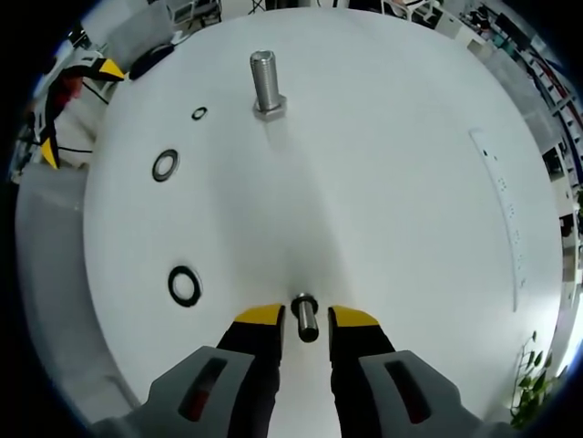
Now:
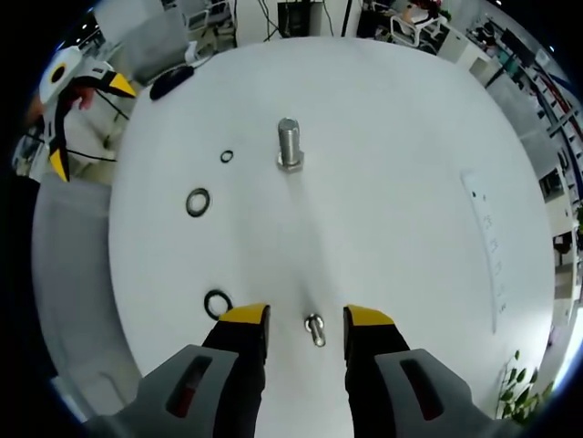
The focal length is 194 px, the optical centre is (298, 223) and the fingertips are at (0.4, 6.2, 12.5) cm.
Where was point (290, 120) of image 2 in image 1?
[265, 52]
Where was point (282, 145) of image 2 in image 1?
[258, 84]
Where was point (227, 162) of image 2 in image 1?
[199, 119]
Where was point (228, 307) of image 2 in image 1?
[194, 288]
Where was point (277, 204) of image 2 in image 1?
[254, 156]
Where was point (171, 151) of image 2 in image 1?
[145, 120]
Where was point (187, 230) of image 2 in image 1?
[152, 197]
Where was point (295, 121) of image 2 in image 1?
[271, 53]
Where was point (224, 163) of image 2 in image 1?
[196, 120]
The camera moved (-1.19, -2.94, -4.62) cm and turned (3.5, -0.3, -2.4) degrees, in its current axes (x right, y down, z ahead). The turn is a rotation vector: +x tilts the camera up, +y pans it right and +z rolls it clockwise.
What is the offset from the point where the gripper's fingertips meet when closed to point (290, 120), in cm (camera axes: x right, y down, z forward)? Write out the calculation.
Same point in image 1: (265, 52)
Lens distortion: too large to triangulate
Depth ≈ 15.3 cm
Right of the camera ≈ -0.7 cm
Down from the camera ≈ -8.9 cm
Offset = (right, down, depth) - fingertips = (-0.7, -8.9, 15.3) - (0.4, 6.2, 12.5) = (-1.1, -15.1, 2.8) cm
Would the fingertips close on that exact spot? no
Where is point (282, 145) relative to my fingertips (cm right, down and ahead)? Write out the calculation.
Same point in image 1: (258, 84)
Lens distortion: too large to triangulate
Depth ≈ 17.7 cm
Right of the camera ≈ -1.5 cm
Down from the camera ≈ -7.5 cm
Offset = (right, down, depth) - fingertips = (-1.5, -7.5, 17.7) - (0.4, 6.2, 12.5) = (-1.9, -13.7, 5.2) cm
Would the fingertips close on that exact spot? no
